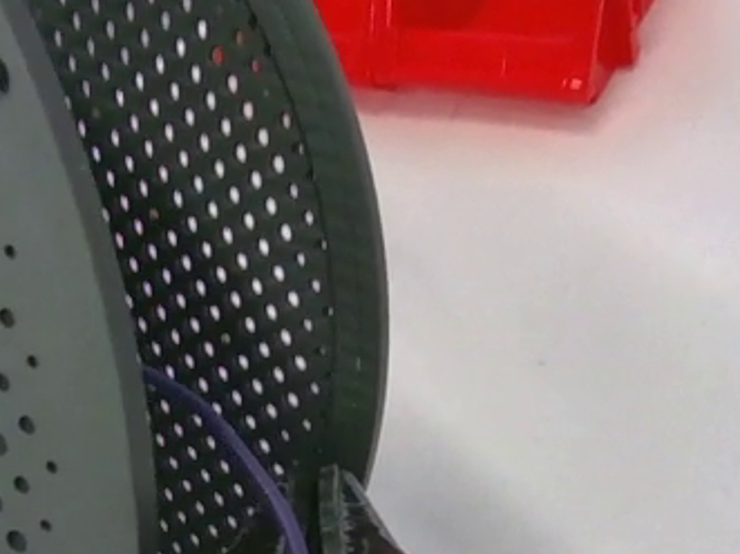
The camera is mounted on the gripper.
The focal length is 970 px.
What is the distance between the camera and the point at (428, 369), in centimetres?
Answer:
Approximately 41.6 centimetres
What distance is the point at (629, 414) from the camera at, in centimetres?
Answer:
Approximately 36.9 centimetres
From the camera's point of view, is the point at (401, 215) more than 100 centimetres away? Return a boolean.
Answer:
False
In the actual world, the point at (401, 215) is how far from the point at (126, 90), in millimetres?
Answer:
Approximately 346 millimetres
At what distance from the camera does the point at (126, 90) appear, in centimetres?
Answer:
Approximately 14.8 centimetres
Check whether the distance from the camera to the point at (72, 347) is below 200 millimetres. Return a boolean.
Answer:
True
